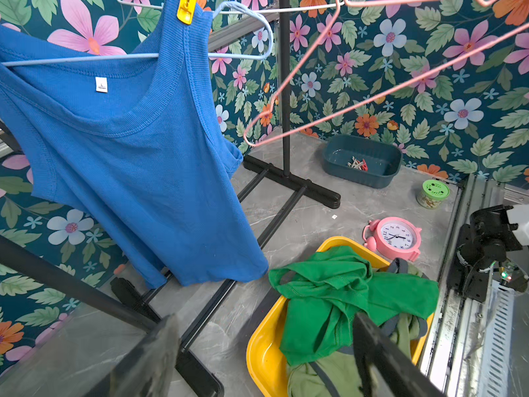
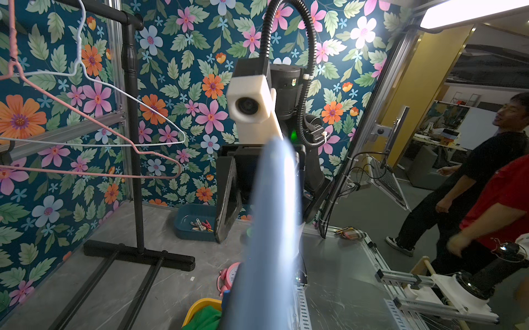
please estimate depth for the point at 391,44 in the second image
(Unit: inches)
Approximately 27.6 inches.
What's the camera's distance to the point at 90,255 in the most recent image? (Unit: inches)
It's about 26.3 inches away.
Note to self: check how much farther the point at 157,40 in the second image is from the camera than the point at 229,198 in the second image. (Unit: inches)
It's 21.0 inches farther away.
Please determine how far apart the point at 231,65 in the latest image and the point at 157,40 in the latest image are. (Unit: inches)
Approximately 11.6 inches.
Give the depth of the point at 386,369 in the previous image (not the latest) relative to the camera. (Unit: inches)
The point at 386,369 in the previous image (not the latest) sits about 2.7 inches away.
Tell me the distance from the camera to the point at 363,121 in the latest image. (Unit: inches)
Roughly 31.9 inches from the viewpoint.
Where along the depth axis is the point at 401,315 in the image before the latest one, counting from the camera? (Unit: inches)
16.4 inches from the camera.
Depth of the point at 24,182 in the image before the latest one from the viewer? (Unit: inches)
It's roughly 17.4 inches from the lens.
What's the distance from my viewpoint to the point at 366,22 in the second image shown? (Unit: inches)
Somewhere near 26.6 inches.
